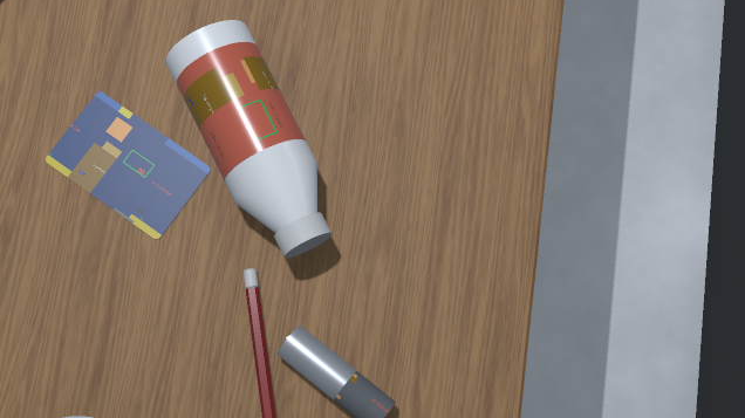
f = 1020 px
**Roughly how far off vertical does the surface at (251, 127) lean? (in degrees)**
~88 degrees

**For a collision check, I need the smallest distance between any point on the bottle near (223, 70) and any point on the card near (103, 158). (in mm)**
~14mm

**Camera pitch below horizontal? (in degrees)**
~78 degrees

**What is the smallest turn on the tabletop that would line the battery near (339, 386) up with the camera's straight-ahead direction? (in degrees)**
~51 degrees

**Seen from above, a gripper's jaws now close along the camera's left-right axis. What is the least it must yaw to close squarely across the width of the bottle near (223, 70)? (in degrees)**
~27 degrees

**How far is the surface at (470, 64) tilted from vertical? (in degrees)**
~90 degrees

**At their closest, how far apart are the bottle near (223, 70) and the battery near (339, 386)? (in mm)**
~39mm

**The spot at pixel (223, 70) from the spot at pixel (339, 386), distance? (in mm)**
~188mm

